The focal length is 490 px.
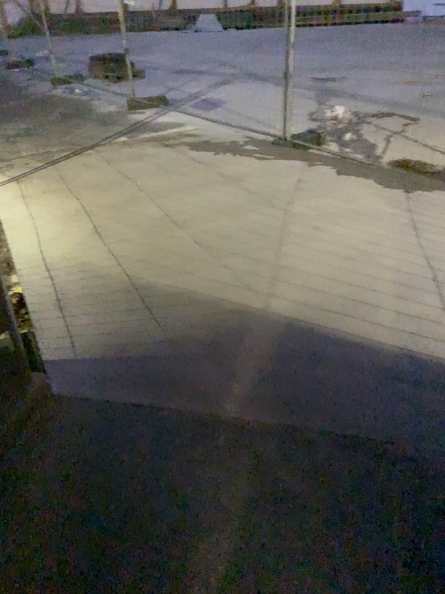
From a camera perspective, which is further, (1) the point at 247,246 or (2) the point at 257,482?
(1) the point at 247,246

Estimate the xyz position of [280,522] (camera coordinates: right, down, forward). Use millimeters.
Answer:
(181, 711, 1510)

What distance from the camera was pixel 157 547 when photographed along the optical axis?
4.80 feet

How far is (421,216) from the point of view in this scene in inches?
147

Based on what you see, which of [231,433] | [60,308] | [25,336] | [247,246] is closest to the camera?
[231,433]

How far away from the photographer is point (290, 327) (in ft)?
8.09

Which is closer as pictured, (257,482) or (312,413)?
(257,482)

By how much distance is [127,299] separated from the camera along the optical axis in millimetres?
2811

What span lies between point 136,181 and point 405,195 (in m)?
2.52

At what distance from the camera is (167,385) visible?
6.88ft

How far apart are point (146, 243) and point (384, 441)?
2265mm

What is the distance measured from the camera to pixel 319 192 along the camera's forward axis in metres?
4.26

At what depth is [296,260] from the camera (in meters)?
3.16

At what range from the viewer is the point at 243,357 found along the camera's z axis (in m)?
2.26

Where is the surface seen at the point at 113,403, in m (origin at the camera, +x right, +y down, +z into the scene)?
(-0.44, 0.46, 2.00)

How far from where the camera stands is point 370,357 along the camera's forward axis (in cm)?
221

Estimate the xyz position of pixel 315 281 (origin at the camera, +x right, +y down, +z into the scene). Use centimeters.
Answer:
(55, -6, 290)

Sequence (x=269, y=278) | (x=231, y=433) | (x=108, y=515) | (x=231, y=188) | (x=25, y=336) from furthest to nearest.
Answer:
1. (x=231, y=188)
2. (x=269, y=278)
3. (x=25, y=336)
4. (x=231, y=433)
5. (x=108, y=515)

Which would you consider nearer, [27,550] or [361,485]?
[27,550]

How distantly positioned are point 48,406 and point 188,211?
238 cm

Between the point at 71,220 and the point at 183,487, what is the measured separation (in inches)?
115

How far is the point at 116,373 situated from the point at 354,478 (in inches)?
43.0

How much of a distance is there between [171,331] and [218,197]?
211 cm
